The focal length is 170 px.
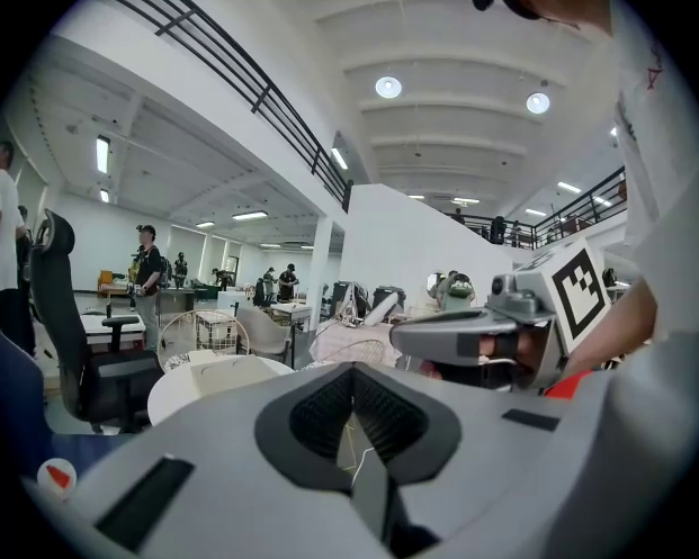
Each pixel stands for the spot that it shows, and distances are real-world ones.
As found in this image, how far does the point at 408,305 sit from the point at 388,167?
17.794ft

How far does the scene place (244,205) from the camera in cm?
348.8

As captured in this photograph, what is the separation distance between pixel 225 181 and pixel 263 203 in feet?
3.39

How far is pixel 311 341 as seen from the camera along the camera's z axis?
2.83 m

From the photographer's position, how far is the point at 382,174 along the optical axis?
6310 millimetres

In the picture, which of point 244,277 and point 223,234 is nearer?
point 223,234

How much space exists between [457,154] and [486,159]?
1.04 m

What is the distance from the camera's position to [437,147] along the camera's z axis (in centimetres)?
434.0

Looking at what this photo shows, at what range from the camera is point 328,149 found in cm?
331.4

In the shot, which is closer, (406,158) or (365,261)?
(365,261)

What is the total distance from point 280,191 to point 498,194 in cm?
820.8

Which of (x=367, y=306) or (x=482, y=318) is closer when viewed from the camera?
(x=482, y=318)

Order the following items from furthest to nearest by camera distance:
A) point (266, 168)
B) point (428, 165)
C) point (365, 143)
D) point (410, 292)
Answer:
point (428, 165) → point (365, 143) → point (410, 292) → point (266, 168)

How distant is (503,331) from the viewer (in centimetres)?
9.3

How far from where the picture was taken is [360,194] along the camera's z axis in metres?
4.12

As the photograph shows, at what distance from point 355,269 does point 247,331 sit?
3.02 m

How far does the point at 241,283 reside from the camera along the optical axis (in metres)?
5.65

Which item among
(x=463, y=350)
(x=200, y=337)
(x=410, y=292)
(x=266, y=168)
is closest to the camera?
(x=463, y=350)

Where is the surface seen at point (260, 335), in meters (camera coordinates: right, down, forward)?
(-0.657, 0.414, 1.141)

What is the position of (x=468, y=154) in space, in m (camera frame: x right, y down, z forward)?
(3.929, -4.173, 4.169)

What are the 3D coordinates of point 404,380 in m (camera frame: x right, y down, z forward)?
(0.028, 0.052, 0.078)

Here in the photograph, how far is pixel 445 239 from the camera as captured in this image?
337.9cm

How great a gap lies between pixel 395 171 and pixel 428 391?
752.4 centimetres
